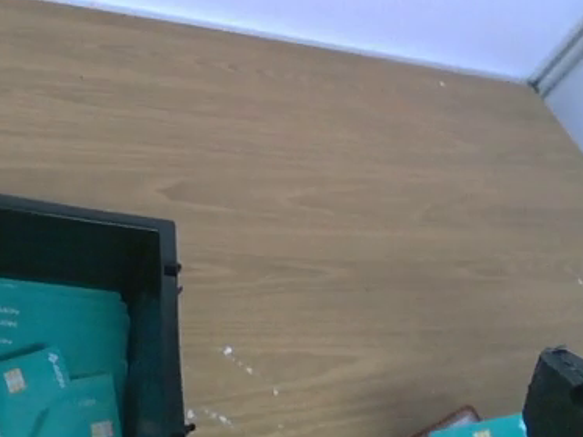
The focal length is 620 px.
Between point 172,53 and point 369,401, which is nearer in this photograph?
point 369,401

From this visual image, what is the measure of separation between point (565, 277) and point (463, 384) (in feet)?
0.669

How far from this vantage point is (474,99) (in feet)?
2.516

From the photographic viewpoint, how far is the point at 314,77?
0.647 m

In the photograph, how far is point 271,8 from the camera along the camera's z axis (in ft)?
2.155

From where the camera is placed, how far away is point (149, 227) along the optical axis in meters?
0.337

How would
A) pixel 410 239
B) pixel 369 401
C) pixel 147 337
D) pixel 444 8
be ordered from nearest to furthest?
pixel 147 337, pixel 369 401, pixel 410 239, pixel 444 8

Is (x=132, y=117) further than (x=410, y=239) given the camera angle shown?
No

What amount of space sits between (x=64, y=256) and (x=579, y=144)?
0.744 metres

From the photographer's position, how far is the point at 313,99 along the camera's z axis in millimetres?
621

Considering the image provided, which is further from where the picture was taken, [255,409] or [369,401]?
[369,401]

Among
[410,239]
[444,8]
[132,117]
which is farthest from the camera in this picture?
[444,8]

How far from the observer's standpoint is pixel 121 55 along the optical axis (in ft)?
1.767

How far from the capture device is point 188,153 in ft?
1.631

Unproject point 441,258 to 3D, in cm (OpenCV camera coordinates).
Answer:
(12.9, 3.4, 55.1)

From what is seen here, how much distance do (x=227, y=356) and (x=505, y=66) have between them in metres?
0.641

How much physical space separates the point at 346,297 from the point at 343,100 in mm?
249

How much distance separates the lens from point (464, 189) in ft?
2.077

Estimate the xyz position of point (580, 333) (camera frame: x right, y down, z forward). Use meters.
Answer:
(0.252, 0.100, 0.569)

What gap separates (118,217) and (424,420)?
254 mm

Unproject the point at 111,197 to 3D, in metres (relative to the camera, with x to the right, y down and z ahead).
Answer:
(-0.131, -0.015, 0.437)

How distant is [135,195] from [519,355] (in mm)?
331

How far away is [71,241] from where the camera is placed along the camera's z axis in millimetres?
335
